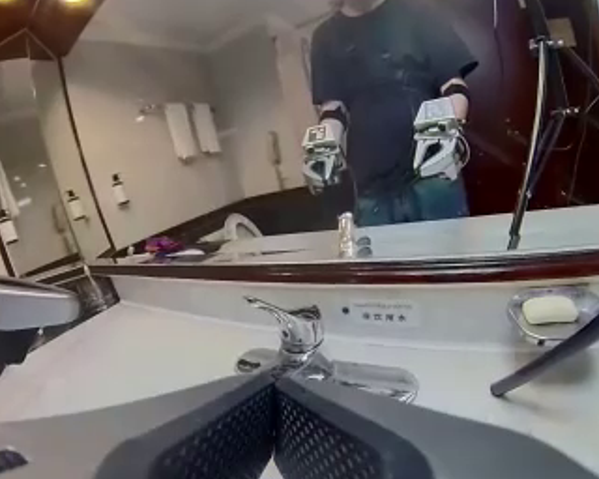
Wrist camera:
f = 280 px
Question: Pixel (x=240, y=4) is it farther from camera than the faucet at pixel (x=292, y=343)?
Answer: Yes.

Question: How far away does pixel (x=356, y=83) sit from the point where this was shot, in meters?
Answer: Somewhere near 0.832 meters.

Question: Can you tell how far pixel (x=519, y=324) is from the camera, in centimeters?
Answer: Approximately 25.4 centimeters.

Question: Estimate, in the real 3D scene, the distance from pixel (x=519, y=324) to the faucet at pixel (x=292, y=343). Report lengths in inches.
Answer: My estimate is 9.9 inches.

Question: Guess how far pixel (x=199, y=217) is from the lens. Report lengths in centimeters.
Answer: 181.8 centimeters.

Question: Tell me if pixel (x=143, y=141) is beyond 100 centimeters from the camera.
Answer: Yes.

